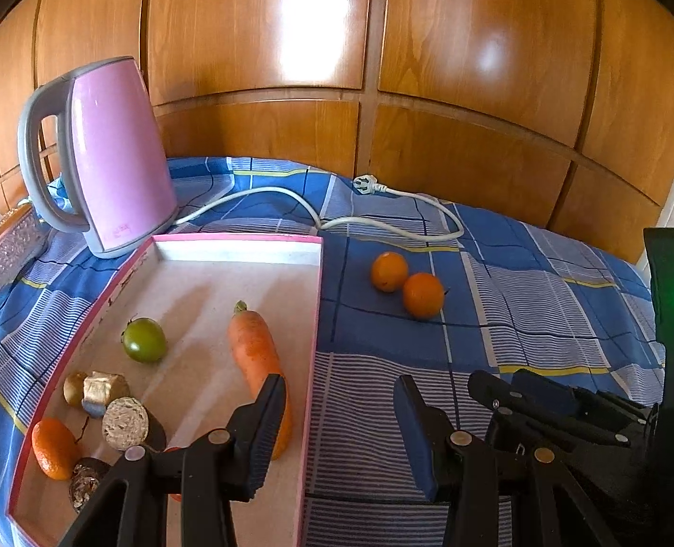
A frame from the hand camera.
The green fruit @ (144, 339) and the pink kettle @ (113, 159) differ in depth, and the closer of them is the green fruit.
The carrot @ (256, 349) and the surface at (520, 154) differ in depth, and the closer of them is the carrot @ (256, 349).
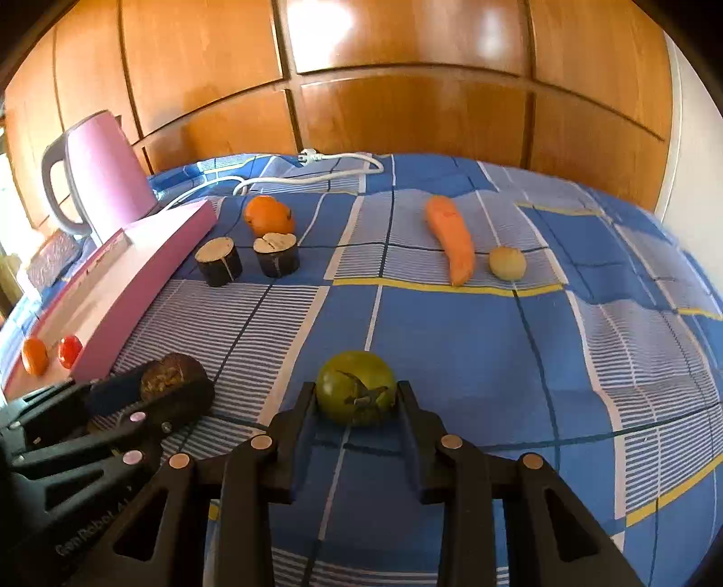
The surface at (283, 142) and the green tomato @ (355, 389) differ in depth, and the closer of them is the green tomato @ (355, 389).
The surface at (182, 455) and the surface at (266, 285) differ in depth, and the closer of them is the surface at (182, 455).
